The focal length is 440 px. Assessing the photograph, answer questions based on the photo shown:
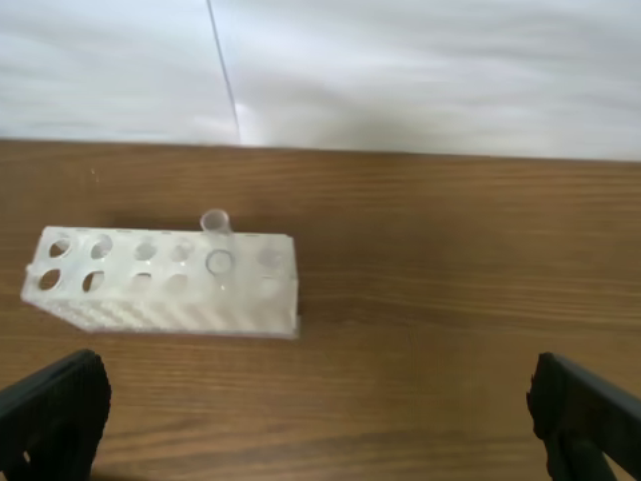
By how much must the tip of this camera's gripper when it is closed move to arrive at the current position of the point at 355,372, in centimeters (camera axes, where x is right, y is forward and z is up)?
(2.9, 25.4, -7.5)

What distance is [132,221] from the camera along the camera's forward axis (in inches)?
16.09

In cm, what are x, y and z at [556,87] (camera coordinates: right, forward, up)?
(20.0, 37.2, 13.0)

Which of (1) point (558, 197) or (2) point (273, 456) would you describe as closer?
(2) point (273, 456)

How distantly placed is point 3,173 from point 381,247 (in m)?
0.380

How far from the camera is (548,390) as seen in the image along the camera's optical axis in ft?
0.300

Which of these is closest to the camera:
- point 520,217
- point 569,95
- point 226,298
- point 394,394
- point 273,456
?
point 226,298

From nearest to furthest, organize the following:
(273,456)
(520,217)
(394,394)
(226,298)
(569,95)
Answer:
(226,298)
(273,456)
(394,394)
(569,95)
(520,217)

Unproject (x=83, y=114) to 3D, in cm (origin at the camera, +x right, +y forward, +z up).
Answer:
(-23.0, 42.2, 12.3)

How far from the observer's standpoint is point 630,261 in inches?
15.78

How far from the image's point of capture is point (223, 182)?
429 mm

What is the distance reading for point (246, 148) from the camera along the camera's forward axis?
44.9 centimetres

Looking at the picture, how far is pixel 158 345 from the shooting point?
359 mm

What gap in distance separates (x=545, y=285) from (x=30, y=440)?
1.318ft

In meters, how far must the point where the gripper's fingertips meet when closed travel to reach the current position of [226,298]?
0.200

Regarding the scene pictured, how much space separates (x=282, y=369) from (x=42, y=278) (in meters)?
0.189

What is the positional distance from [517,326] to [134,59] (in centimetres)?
39.4

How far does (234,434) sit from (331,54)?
30.8cm

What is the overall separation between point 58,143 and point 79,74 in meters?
0.102

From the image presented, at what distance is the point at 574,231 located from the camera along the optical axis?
16.27 inches

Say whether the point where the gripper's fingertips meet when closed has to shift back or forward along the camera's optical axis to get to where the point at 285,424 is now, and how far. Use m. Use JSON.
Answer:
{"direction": "forward", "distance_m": 0.235}

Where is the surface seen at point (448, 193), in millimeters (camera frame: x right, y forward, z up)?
(125, 430, 46)

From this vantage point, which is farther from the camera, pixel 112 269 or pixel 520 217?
pixel 520 217

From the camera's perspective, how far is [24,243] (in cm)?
39.8

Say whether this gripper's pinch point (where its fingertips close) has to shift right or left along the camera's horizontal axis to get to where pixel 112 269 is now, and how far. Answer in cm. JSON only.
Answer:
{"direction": "left", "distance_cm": 14.0}

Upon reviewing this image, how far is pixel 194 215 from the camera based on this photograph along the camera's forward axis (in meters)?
0.411

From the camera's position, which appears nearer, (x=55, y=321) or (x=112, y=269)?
(x=112, y=269)
